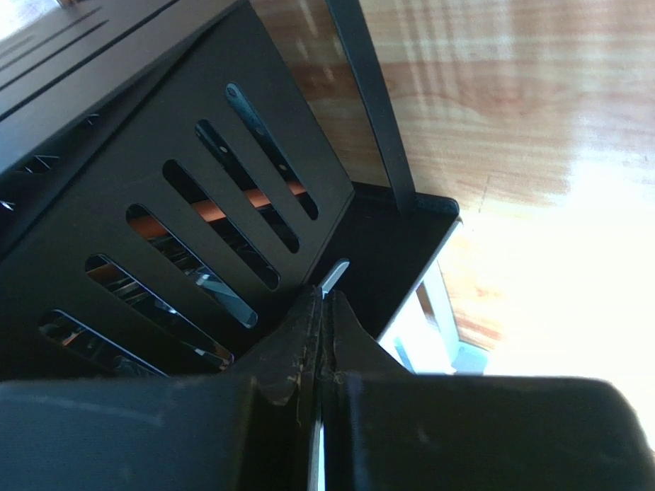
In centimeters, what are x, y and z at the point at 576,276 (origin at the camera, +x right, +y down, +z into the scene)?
(9.0, 1.1, 16.6)

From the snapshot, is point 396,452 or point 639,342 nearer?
point 396,452

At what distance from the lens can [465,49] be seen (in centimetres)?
12.7

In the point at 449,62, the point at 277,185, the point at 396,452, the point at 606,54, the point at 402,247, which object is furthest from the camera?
the point at 402,247

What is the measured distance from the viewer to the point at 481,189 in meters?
0.162

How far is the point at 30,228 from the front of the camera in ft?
0.338

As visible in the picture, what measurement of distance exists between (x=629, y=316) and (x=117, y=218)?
6.83 inches

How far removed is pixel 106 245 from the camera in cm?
11.7

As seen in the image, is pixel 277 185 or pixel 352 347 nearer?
pixel 352 347

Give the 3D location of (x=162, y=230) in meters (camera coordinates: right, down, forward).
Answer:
(-0.049, -0.005, 0.135)

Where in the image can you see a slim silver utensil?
[333,276]

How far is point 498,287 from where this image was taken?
0.199 metres

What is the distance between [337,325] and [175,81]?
3.08 inches

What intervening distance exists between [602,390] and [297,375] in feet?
0.169

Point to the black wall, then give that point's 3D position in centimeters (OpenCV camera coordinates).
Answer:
[195, 168], at (-3.9, -2.3, 13.3)

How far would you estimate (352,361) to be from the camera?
3.32 inches

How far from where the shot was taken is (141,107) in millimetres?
118

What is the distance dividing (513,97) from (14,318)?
5.52 inches

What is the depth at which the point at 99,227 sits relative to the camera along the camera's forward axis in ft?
0.378
